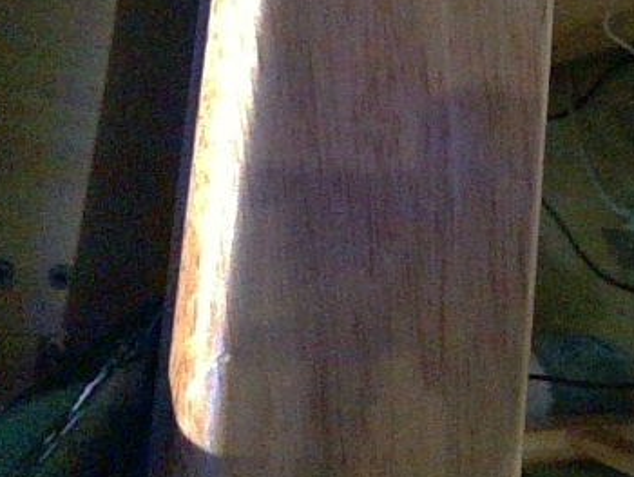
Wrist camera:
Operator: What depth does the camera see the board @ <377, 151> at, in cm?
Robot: The picture puts the board @ <377, 151> at a depth of 8.0 centimeters.
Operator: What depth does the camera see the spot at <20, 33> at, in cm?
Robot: The picture puts the spot at <20, 33> at a depth of 13.3 centimeters.
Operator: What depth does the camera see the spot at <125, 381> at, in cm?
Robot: The picture puts the spot at <125, 381> at a depth of 8.7 centimeters.
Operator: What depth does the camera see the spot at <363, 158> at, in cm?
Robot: The picture puts the spot at <363, 158> at a depth of 7.9 centimeters.
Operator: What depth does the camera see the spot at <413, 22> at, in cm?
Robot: The picture puts the spot at <413, 22> at a depth of 8.0 centimeters.
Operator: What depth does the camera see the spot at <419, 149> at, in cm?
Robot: The picture puts the spot at <419, 149> at a depth of 8.1 centimeters.
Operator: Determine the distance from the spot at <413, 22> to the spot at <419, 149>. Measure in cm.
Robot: A straight line from the spot at <413, 22> to the spot at <419, 149> would be 1.5 centimeters long.
